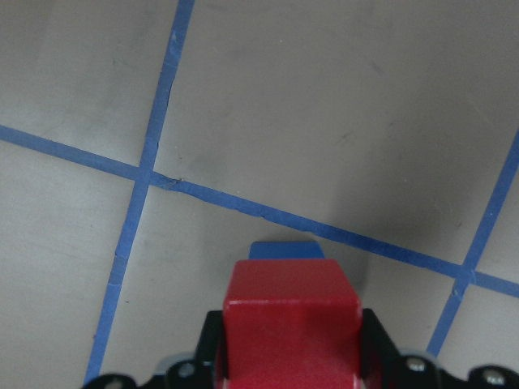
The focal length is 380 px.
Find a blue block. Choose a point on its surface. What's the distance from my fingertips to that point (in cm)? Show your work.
Where the fingertips would meet: at (288, 330), depth ≈ 16.0 cm
Blue block: at (285, 250), depth ≈ 24.8 cm
Forward = object depth - fingertip depth = 24.8 - 16.0 = 8.8 cm
Right of the fingertips ≈ 0.4 cm
Down from the fingertips ≈ -2.1 cm
Straight-line distance = sqrt(forward^2 + right^2 + down^2) = sqrt(8.8^2 + 0.4^2 + (-2.1)^2) = 9.1 cm
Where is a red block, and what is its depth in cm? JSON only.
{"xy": [292, 320], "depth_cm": 13.8}
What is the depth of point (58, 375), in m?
0.291
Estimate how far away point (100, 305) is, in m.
0.280
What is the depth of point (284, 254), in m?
0.241
